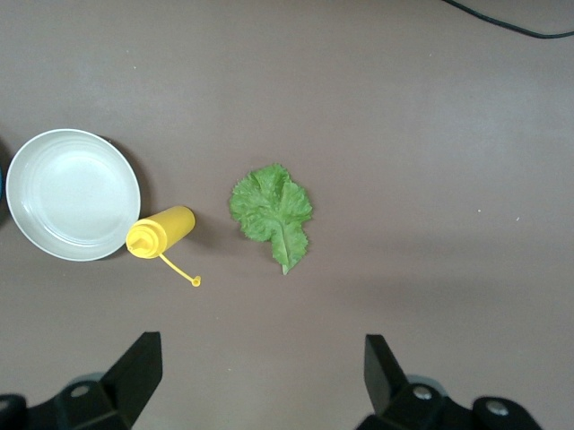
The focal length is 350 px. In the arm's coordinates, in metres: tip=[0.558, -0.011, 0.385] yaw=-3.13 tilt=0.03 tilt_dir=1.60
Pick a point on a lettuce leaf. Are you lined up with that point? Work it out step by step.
Lettuce leaf: at (272, 208)
Going straight down, the gripper lands at: (279, 221)
Error right in the image ≈ -0.011 m
Error up in the image ≈ 0.020 m
Image right, in the arm's axes = (cos(yaw), sin(yaw)) = (cos(-3.13), sin(-3.13)) = (-1.000, -0.012)
Image up, in the arm's axes = (-sin(yaw), cos(yaw)) = (0.012, -1.000)
Move = error right × image right + error up × image up = -0.011 × (-1.000, -0.012) + 0.020 × (0.012, -1.000) = (0.011, -0.020) m
Target = tip + move = (0.558, -0.011) + (0.011, -0.020) = (0.569, -0.031) m
Length of the move = √(0.011² + (-0.020)²) = 0.023 m
Lined up (within 0.02 m)? 0.023 ≥ 0.02, so no
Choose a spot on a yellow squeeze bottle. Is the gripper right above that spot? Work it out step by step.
Yellow squeeze bottle: at (154, 233)
Going straight down, the gripper lands at: (279, 221)
Error right in the image ≈ -0.140 m
Error up in the image ≈ 0.010 m (as if seen from straight overhead; perspective puts the point's pixel below the landing spot)
Image right, in the arm's axes = (cos(yaw), sin(yaw)) = (cos(-3.13), sin(-3.13)) = (-1.000, -0.012)
Image up, in the arm's axes = (-sin(yaw), cos(yaw)) = (0.012, -1.000)
Move = error right × image right + error up × image up = -0.140 × (-1.000, -0.012) + 0.010 × (0.012, -1.000) = (0.140, -0.008) m
Target = tip + move = (0.558, -0.011) + (0.140, -0.008) = (0.698, -0.019) m
Length of the move = √(0.140² + (-0.008)²) = 0.140 m
Lined up (within 0.02 m)? 0.140 ≥ 0.02, so no
